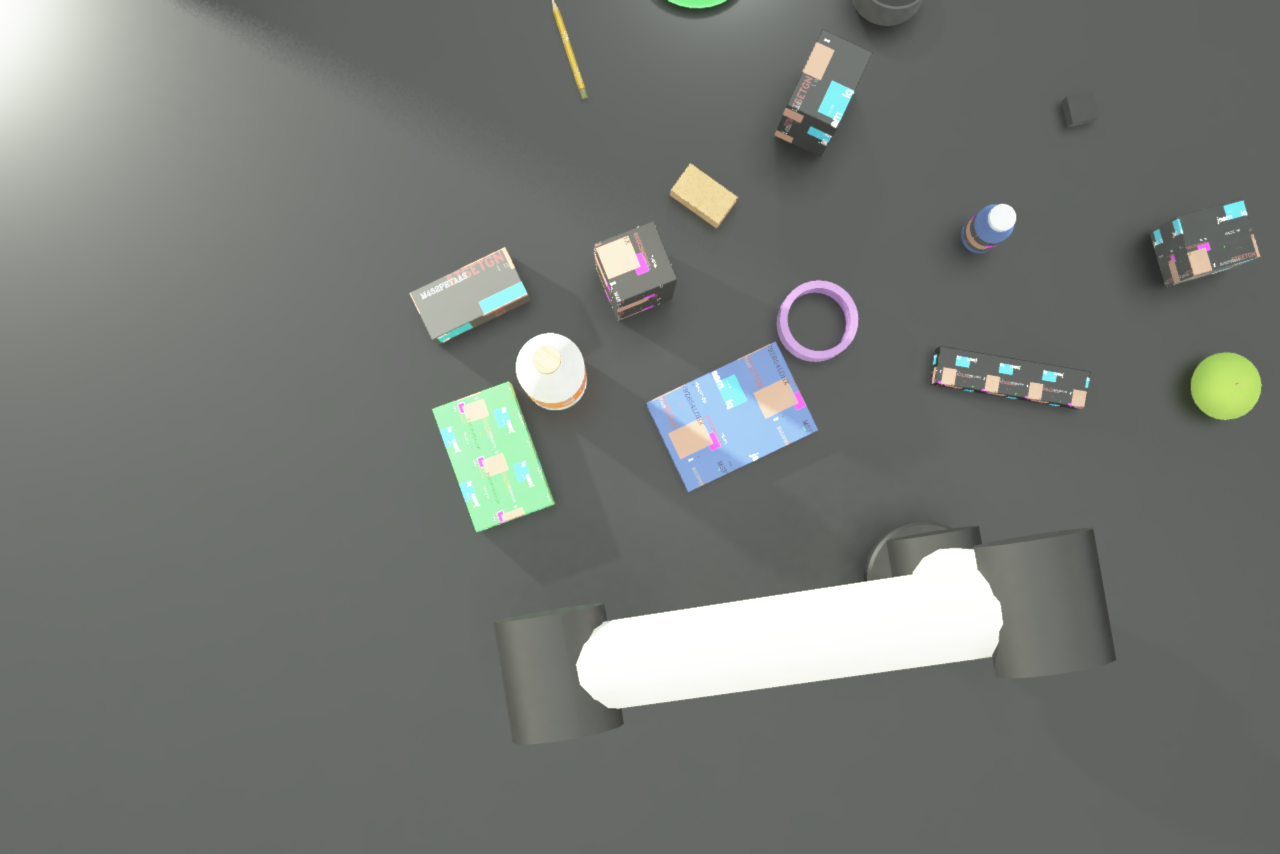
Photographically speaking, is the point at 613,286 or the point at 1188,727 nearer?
the point at 613,286

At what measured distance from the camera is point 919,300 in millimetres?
2290

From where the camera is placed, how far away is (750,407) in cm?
225.9

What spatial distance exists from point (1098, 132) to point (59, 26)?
4.202ft

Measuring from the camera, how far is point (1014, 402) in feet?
7.500

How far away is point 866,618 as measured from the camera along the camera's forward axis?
5.479 feet

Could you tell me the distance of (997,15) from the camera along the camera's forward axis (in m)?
2.307

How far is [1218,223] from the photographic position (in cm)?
218.3

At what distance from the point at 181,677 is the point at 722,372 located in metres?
0.749

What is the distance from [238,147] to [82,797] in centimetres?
80.8

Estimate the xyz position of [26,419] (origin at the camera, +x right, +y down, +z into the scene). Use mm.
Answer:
(-744, -9, 2271)

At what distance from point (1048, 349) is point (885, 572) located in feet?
1.122

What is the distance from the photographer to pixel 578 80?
7.513 feet

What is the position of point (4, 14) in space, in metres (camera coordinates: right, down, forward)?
(-0.778, -0.505, 2.293)

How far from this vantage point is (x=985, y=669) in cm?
227.1

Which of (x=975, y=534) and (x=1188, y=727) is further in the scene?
(x=1188, y=727)
